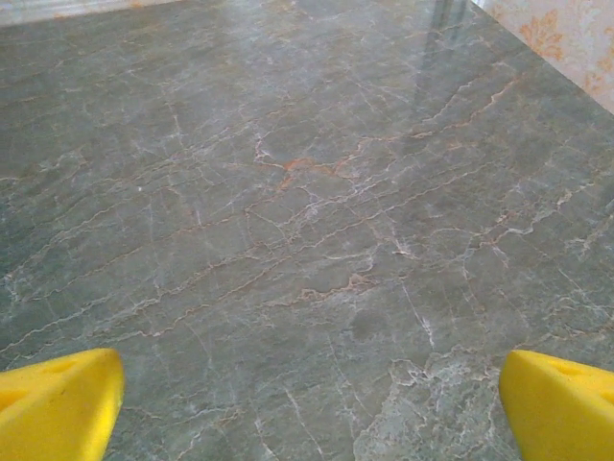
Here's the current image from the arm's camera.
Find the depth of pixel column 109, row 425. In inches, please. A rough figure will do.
4 inches
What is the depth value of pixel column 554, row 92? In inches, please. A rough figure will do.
10 inches
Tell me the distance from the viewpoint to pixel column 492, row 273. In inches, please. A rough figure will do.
7 inches
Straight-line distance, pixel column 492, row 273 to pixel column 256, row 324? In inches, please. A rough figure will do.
4 inches
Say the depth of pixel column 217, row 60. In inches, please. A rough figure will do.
12 inches
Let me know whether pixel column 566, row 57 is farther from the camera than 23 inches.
no
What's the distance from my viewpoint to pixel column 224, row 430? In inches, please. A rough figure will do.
5 inches
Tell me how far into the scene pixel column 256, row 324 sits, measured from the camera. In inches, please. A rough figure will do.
6 inches
